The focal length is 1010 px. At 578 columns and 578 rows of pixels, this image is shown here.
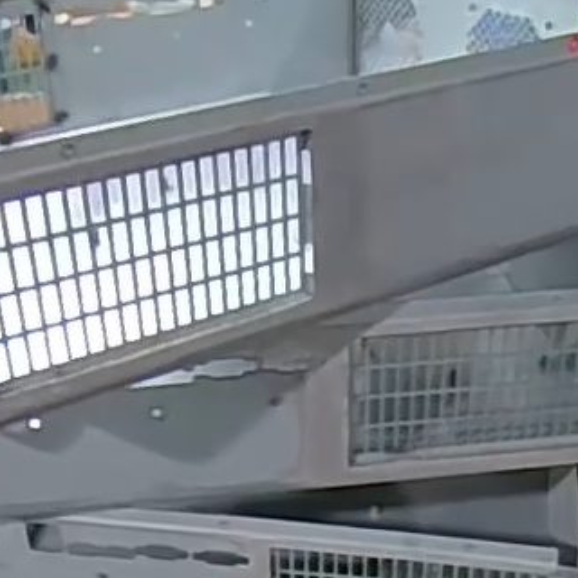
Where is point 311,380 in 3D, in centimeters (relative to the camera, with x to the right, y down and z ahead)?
(1.1, 4.6, 50.5)

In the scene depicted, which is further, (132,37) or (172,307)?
(132,37)

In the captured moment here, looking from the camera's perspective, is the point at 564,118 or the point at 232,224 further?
the point at 564,118

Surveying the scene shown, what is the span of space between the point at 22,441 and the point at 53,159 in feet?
0.602

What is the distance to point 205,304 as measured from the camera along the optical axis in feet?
1.421

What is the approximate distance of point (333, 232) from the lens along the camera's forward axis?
17.69 inches

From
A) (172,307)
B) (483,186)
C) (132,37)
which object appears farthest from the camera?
(132,37)

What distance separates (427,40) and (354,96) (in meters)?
0.311

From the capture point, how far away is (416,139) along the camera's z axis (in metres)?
0.457

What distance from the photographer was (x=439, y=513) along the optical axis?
70.6 centimetres

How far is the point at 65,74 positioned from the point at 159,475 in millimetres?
296

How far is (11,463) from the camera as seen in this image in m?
0.503

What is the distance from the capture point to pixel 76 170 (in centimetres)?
37.5

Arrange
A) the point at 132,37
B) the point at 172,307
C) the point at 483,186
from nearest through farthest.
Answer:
the point at 172,307 → the point at 483,186 → the point at 132,37

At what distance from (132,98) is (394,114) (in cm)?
31.0

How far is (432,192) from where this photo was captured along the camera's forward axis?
1.548 feet

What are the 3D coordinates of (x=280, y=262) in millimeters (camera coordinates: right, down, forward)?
(-4, -11, 447)

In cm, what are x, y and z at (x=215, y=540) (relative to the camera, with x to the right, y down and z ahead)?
(-3.9, 13.6, 53.8)

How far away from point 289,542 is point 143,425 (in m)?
0.105

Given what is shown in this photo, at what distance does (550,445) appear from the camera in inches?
21.68

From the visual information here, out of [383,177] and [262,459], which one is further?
[262,459]

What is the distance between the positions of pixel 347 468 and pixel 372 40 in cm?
36.7

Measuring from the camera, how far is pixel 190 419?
50.5 centimetres
